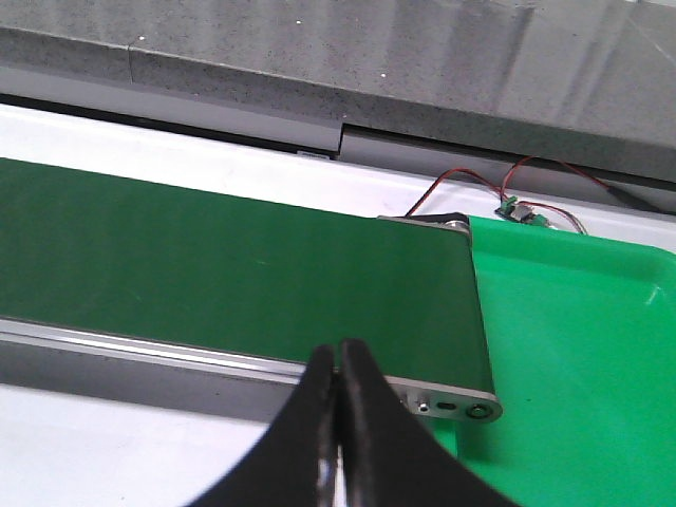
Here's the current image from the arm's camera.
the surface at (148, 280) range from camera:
0.338 meters
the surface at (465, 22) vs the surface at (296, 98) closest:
the surface at (296, 98)
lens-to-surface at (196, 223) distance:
0.385 meters
